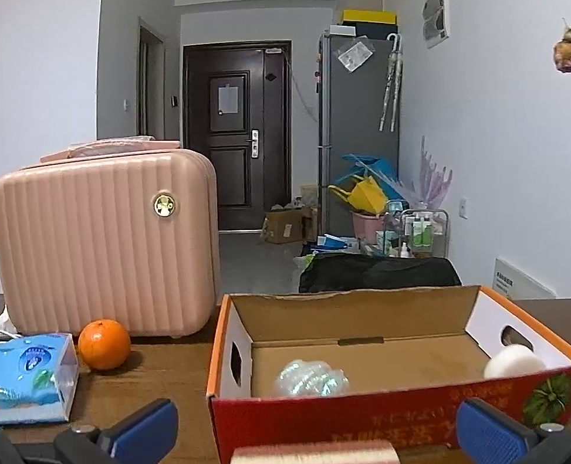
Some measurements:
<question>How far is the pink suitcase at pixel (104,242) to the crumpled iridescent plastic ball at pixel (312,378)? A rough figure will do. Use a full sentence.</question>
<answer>As the crow flies, the pink suitcase at pixel (104,242) to the crumpled iridescent plastic ball at pixel (312,378) is 30 cm.</answer>
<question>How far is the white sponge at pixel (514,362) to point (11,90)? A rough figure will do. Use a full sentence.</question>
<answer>As the crow flies, the white sponge at pixel (514,362) to point (11,90) is 311 cm.</answer>
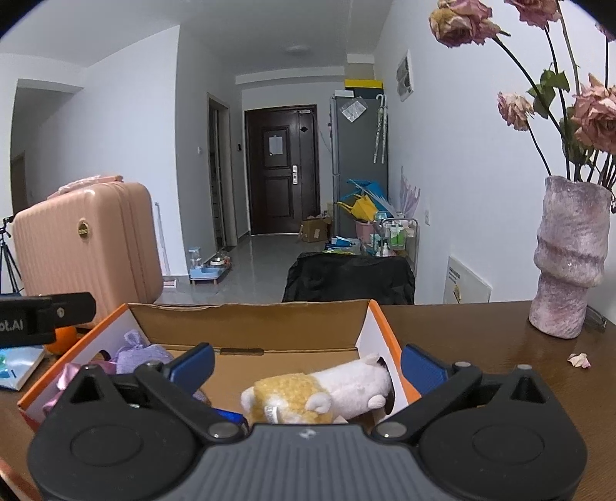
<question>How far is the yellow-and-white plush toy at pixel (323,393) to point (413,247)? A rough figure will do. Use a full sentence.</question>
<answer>As the crow flies, the yellow-and-white plush toy at pixel (323,393) to point (413,247) is 178 cm.</answer>
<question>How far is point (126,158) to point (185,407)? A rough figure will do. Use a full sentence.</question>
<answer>As the crow flies, point (126,158) to point (185,407) is 306 cm.</answer>
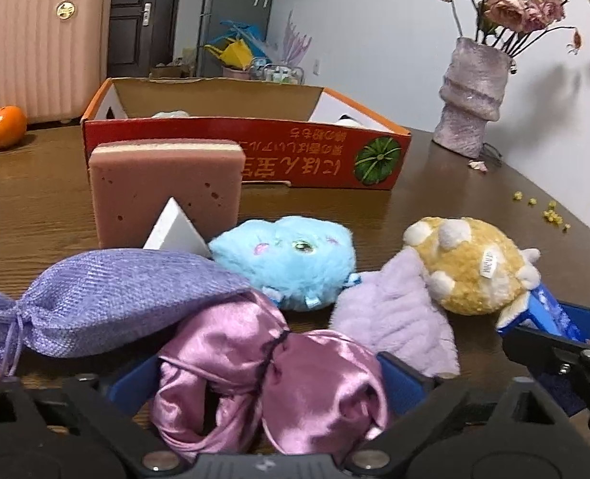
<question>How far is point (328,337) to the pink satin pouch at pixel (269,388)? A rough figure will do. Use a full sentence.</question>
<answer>As the crow flies, point (328,337) to the pink satin pouch at pixel (269,388) is 3 cm.</answer>
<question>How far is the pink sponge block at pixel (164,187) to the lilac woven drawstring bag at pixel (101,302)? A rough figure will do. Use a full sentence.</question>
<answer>As the crow flies, the pink sponge block at pixel (164,187) to the lilac woven drawstring bag at pixel (101,302) is 10 cm.</answer>
